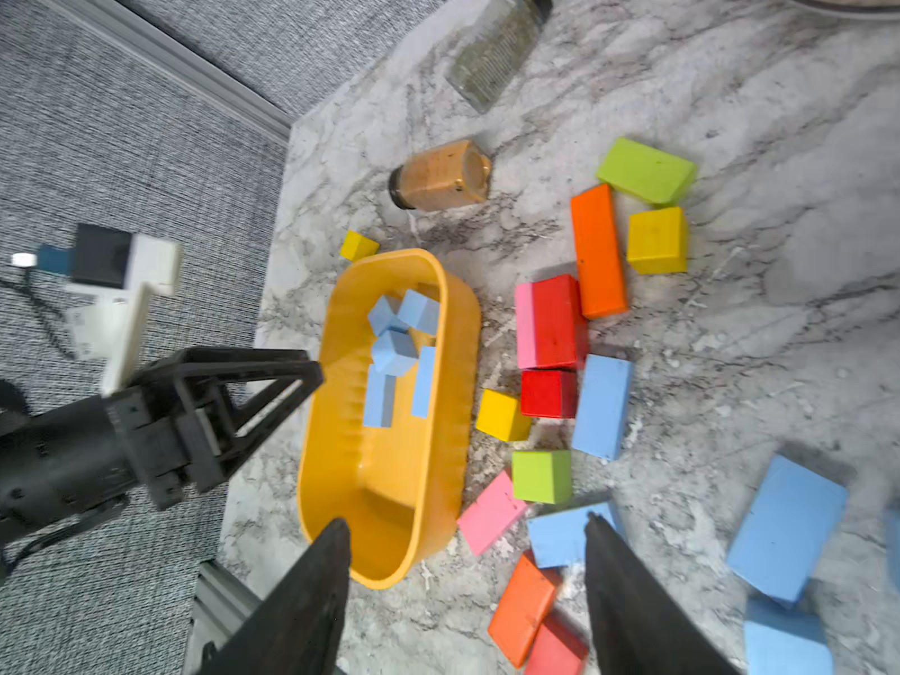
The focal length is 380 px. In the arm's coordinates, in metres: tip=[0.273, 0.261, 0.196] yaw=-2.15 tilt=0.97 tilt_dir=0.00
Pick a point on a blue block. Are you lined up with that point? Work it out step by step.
Blue block: at (797, 509)
Going straight down, the gripper lands at: (656, 490)
Offset right in the picture ≈ 0.066 m
Offset up in the picture ≈ -0.004 m
Picture right, in the arm's axes = (cos(yaw), sin(yaw)) = (cos(-2.15), sin(-2.15)) = (-0.547, -0.837)
Picture up, in the arm's axes = (-sin(yaw), cos(yaw)) = (0.837, -0.547)
Move = offset right × picture right + offset up × picture up = 0.066 × (-0.547, -0.837) + (-0.004) × (0.837, -0.547) = (-0.039, -0.053) m
New position = tip + move = (0.273, 0.261) + (-0.039, -0.053) = (0.234, 0.208) m
Distance to move = √((-0.039)² + (-0.053)²) = 0.066 m
Lined up (within 0.02 m)? 0.066 ≥ 0.02, so no
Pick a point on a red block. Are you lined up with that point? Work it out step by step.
Red block: at (550, 387)
Going straight down, the gripper lands at: (656, 490)
Offset right in the picture ≈ -0.053 m
Offset up in the picture ≈ 0.061 m
Picture right, in the arm's axes = (cos(yaw), sin(yaw)) = (cos(-2.15), sin(-2.15)) = (-0.547, -0.837)
Picture up, in the arm's axes = (-sin(yaw), cos(yaw)) = (0.837, -0.547)
Move = offset right × picture right + offset up × picture up = -0.053 × (-0.547, -0.837) + 0.061 × (0.837, -0.547) = (0.080, 0.011) m
New position = tip + move = (0.273, 0.261) + (0.080, 0.011) = (0.353, 0.272) m
Distance to move = √(0.080² + 0.011²) = 0.081 m
Lined up (within 0.02 m)? 0.081 ≥ 0.02, so no
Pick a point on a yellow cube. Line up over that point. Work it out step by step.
Yellow cube: at (658, 228)
Going straight down, the gripper lands at: (656, 490)
Offset right in the picture ≈ 0.028 m
Offset up in the picture ≈ 0.145 m
Picture right, in the arm's axes = (cos(yaw), sin(yaw)) = (cos(-2.15), sin(-2.15)) = (-0.547, -0.837)
Picture up, in the arm's axes = (-sin(yaw), cos(yaw)) = (0.837, -0.547)
Move = offset right × picture right + offset up × picture up = 0.028 × (-0.547, -0.837) + 0.145 × (0.837, -0.547) = (0.106, -0.103) m
New position = tip + move = (0.273, 0.261) + (0.106, -0.103) = (0.379, 0.158) m
Distance to move = √(0.106² + (-0.103)²) = 0.148 m
Lined up before the move (within 0.02 m)? 0.148 ≥ 0.02, so no
